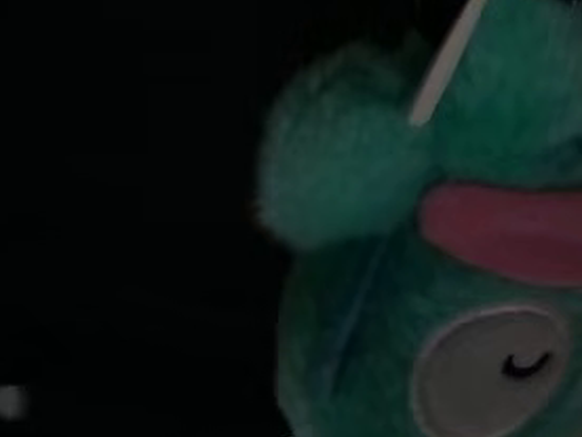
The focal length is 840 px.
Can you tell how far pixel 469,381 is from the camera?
11.6 centimeters
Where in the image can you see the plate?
There isn't a plate in this view.
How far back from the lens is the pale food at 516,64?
I'd need a view that shows the pale food, and this one doesn't.
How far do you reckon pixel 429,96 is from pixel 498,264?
2.5 centimeters
